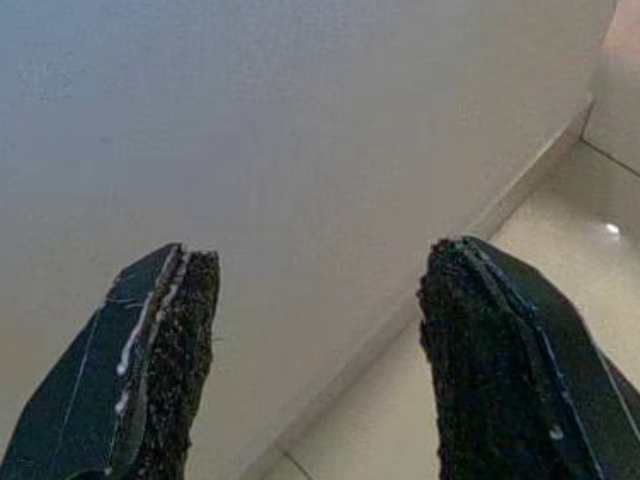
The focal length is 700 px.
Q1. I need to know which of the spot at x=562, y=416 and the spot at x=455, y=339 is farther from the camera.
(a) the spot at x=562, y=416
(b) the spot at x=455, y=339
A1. b

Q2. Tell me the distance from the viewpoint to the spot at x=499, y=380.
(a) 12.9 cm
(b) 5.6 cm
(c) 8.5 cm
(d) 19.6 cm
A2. c

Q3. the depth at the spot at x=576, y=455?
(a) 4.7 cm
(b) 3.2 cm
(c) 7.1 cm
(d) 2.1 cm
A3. c

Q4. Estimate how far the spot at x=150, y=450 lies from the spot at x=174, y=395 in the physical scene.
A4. 1.2 cm

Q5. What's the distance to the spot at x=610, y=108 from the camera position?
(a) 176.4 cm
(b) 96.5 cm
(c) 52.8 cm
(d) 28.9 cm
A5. b

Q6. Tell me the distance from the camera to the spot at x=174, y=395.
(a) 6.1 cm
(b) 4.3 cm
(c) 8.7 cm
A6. c

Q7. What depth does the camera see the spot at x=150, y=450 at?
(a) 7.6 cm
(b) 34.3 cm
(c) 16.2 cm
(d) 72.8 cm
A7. a

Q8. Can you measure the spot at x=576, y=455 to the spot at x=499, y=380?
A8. 1.5 cm

